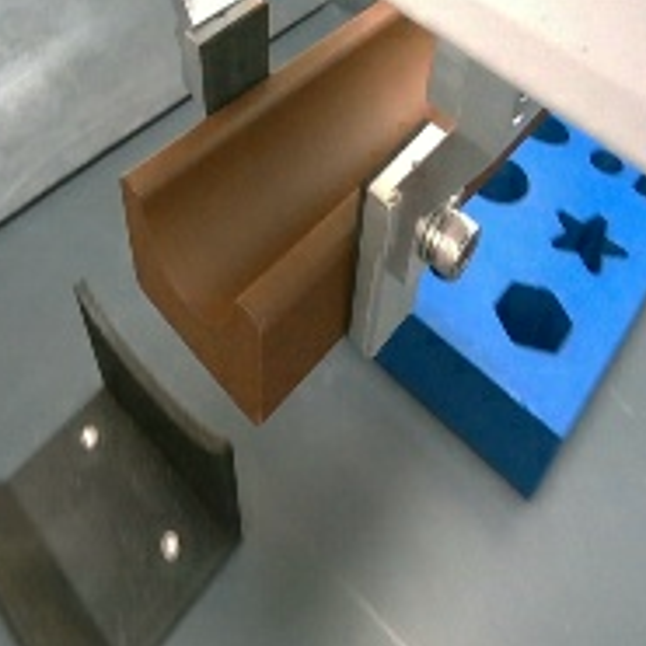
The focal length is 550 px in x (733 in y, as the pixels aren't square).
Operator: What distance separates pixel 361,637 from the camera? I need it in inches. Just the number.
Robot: 10.8
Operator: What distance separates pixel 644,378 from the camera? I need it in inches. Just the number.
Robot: 14.6
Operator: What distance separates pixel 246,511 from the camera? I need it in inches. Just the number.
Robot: 12.0
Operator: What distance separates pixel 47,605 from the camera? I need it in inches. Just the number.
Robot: 9.8
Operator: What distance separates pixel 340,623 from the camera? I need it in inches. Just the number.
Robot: 10.9
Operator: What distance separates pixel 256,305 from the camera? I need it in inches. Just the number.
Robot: 4.1
